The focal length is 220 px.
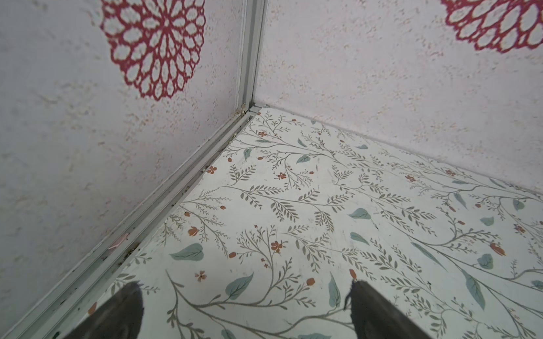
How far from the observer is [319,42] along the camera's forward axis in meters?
0.447

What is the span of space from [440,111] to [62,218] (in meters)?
0.605

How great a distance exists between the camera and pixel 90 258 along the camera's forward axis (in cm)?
24.4

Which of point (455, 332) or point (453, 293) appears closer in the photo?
point (455, 332)

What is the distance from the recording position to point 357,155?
0.420 meters

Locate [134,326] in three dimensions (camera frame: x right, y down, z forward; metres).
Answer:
(-0.056, 0.060, 0.085)

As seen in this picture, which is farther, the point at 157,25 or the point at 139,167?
the point at 139,167

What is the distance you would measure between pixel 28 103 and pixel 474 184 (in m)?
0.599

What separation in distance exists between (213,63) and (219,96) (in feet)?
0.234

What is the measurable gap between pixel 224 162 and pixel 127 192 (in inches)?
5.46

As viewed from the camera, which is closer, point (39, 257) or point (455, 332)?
point (39, 257)

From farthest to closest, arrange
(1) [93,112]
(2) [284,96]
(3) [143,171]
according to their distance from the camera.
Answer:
(2) [284,96] > (3) [143,171] > (1) [93,112]

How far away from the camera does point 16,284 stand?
180 mm

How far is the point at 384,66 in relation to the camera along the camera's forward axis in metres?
0.438

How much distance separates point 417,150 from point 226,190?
42.5cm

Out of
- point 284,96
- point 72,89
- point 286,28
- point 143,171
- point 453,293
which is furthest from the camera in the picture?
point 284,96

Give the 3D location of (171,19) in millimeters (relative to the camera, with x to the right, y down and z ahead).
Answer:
(-124, -174, 261)

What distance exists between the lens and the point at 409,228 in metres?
0.314

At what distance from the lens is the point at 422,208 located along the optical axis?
348 mm

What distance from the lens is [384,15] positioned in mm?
399

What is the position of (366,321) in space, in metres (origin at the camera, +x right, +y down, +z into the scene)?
(0.033, 0.051, 0.083)

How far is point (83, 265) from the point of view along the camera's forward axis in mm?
236

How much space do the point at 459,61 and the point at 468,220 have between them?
0.813 ft
